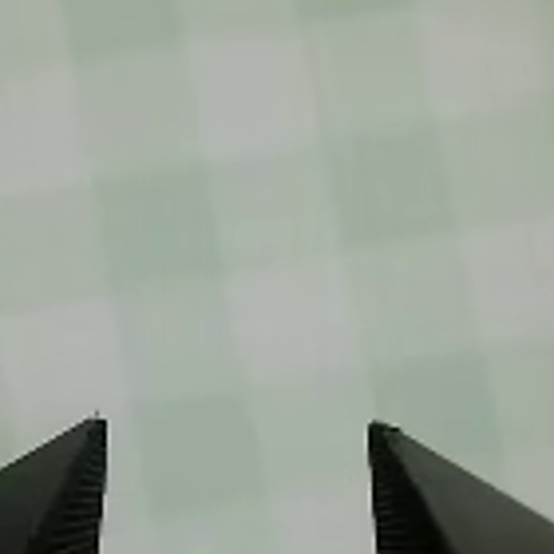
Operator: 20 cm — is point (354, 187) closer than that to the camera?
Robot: No
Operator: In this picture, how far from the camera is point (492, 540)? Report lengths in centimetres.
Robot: About 8.5 cm
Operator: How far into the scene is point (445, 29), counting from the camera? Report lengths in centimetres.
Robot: About 33.1 cm
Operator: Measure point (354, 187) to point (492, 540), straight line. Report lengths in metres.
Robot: About 0.245 m
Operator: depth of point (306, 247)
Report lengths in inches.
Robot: About 12.7 in
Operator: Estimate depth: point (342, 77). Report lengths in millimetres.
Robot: About 328 mm
